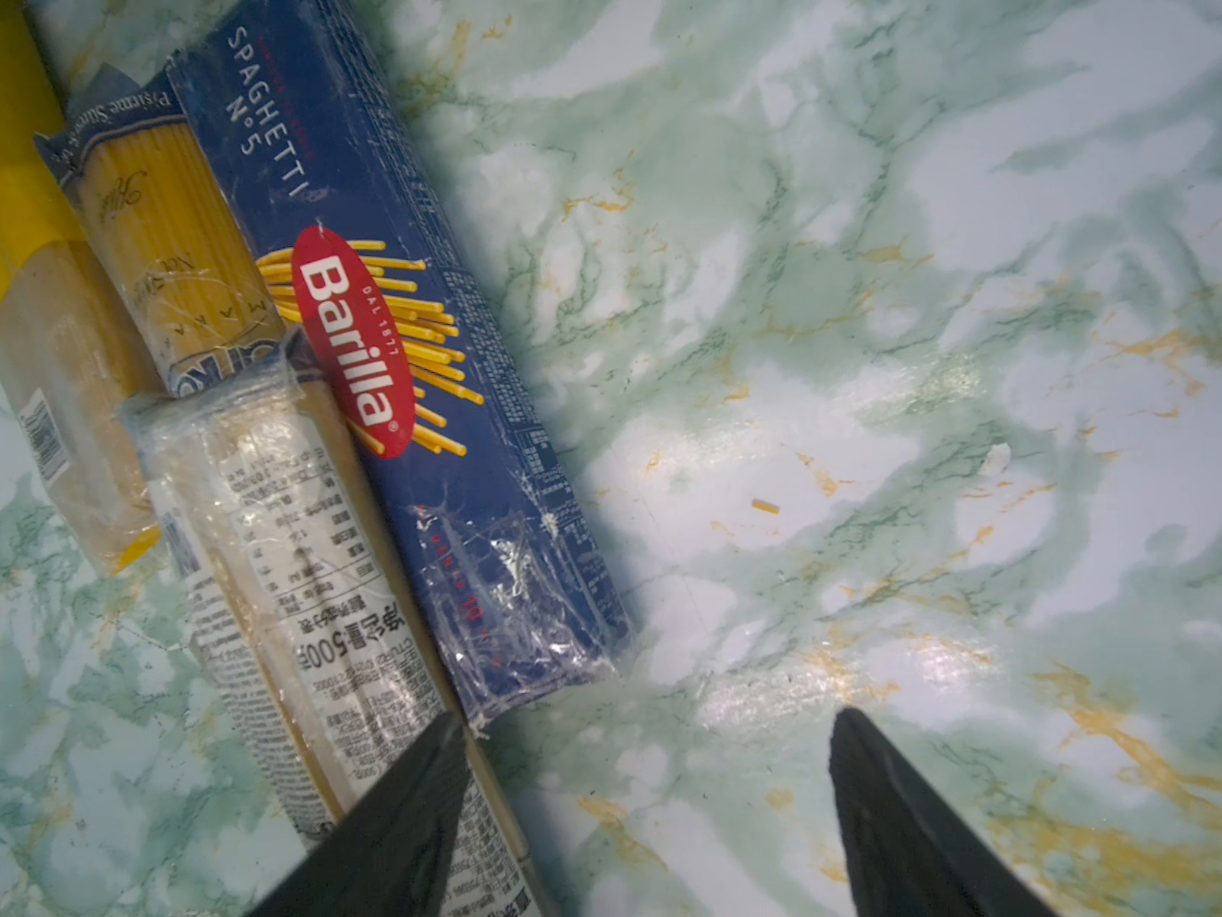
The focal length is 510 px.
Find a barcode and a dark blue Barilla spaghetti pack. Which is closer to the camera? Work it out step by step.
Barcode: at (185, 555), depth ~ 16.2 cm
Dark blue Barilla spaghetti pack: at (281, 90), depth ~ 18.4 cm
Compare the depths: 16.2 < 18.4
Answer: barcode
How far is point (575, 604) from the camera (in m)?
0.166
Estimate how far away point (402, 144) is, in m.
0.186
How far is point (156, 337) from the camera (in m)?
0.211
